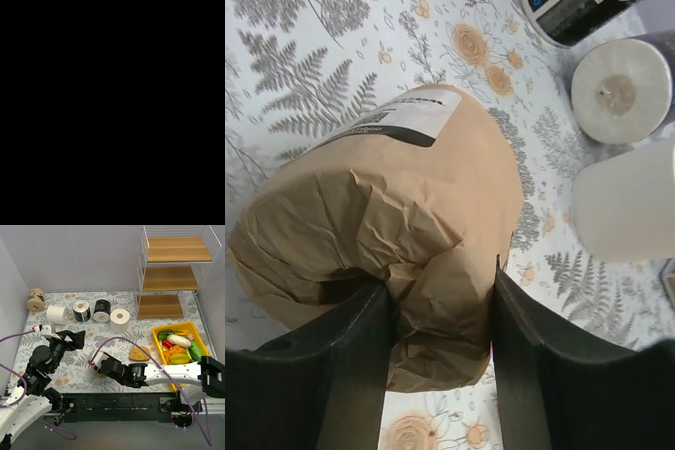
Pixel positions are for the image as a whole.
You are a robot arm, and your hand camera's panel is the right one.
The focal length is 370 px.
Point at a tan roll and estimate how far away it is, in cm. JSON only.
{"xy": [380, 207], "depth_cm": 10.7}
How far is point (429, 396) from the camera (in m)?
0.251
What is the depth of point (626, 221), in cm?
32.6
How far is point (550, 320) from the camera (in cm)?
9.1
